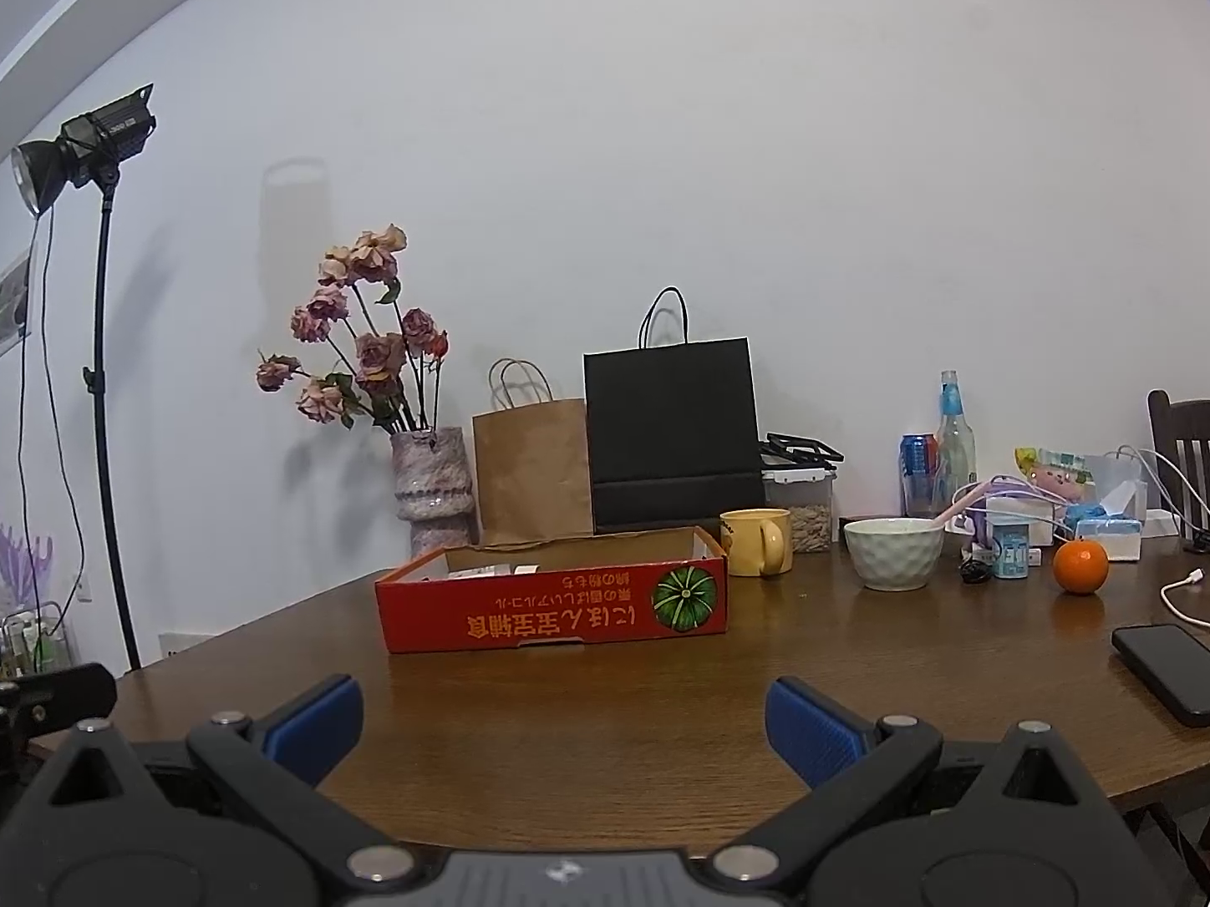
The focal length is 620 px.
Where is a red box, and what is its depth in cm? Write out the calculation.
Position in the image: (646, 585)
Edge pixels: (378, 608), (726, 578)
Apparent size = sqrt((726 - 378)^2 + (608 - 578)^2) = 349 px
Real size ≈ 32.5 cm
Depth = focal length * real size / apparent size = 620 * 32.5 / 349 = 57.7 cm
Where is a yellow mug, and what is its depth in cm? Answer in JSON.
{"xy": [757, 536], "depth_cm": 75.2}
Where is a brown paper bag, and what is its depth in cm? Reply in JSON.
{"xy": [534, 494], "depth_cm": 99.7}
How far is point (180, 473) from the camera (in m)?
1.272
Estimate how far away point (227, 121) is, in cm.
112.5
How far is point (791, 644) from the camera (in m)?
0.500
